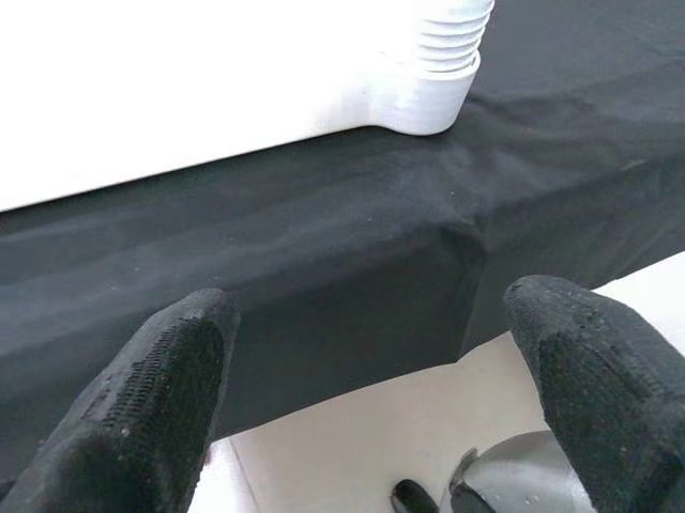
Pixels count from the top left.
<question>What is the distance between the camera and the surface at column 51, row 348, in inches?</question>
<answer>approx. 6.3 in</answer>
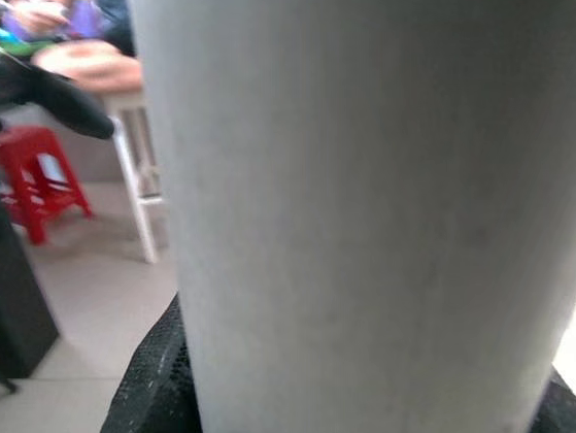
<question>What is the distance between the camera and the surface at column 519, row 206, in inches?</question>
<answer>approx. 1.8 in</answer>
